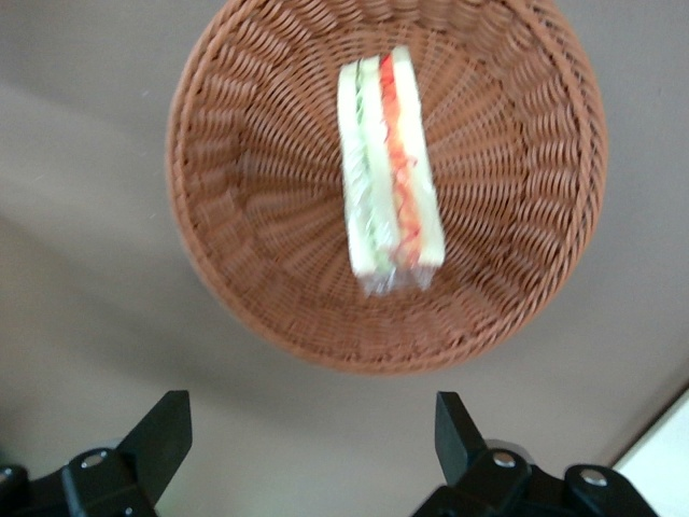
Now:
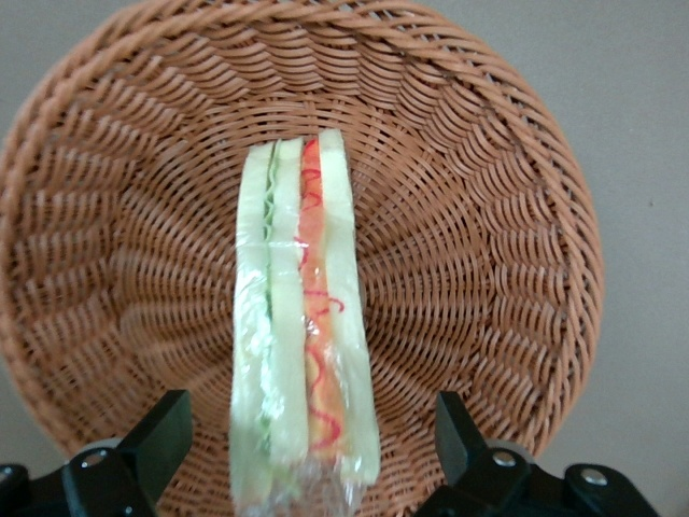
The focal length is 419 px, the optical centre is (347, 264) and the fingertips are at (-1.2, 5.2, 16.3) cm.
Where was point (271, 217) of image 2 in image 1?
[362, 111]
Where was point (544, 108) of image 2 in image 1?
[559, 13]
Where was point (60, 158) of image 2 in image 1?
[214, 84]
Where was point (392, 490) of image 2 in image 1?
[449, 328]
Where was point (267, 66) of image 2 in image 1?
[351, 3]
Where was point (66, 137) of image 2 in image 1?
[218, 67]
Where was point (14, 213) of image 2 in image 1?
[188, 124]
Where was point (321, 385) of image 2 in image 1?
[405, 207]
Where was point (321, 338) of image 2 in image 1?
[402, 181]
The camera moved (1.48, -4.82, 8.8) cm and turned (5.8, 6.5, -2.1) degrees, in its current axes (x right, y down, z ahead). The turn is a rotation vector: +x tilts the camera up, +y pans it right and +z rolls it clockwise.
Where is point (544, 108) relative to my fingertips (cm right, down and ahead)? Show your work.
Match in image 1: (559, 13)
Lens distortion: small
Corrected for the turn = (559, 13) rotated by (-5.8, -6.5, 2.1) degrees = (501, 84)
Disparity in x = 501 - 544 = -43 px
Pixels from centre = 501 - 347 = 154 px
Depth = (focal length * move right - pixels from centre * move ahead) / disparity = (419 * 1.48 - 154 * 8.8) / (-43) = (620.12 - 1355.2) / (-43) = -735.08 / (-43) = 17.1 cm
Right of the camera = (x - centre x) * depth / focal length = (544 - 347) * 17.1 / 419 = 8.0 cm
Down from the camera = (y - centre y) * depth / focal length = (108 - 264) * 17.1 / 419 = -6.4 cm
From the fingertips = (right, down, depth) - fingertips = (8.0, -6.4, 17.1) - (-1.2, 5.2, 16.3) = (9.2, -11.6, 0.8) cm
If I closed now, would that point be between the fingertips? no
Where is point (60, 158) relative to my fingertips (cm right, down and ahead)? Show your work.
Match in image 1: (214, 84)
Lens distortion: small
Corrected for the turn = (214, 84) rotated by (-5.8, -6.5, 2.1) degrees = (172, 120)
Disparity in x = 172 - 60 = 112 px
Pixels from centre = 172 - 347 = -175 px
Depth = (focal length * move right - pixels from centre * move ahead) / disparity = (419 * 1.48 - (-175) * 8.8) / 112 = (620.12 - (-1540)) / 112 = 2160.12 / 112 = 19.3 cm
Right of the camera = (x - centre x) * depth / focal length = (60 - 347) * 19.3 / 419 = -13.2 cm
Down from the camera = (y - centre y) * depth / focal length = (158 - 264) * 19.3 / 419 = -4.9 cm
From the fingertips = (right, down, depth) - fingertips = (-13.2, -4.9, 19.3) - (-1.2, 5.2, 16.3) = (-12.0, -10.1, 3.0) cm
If I closed now, would that point be between the fingertips? no
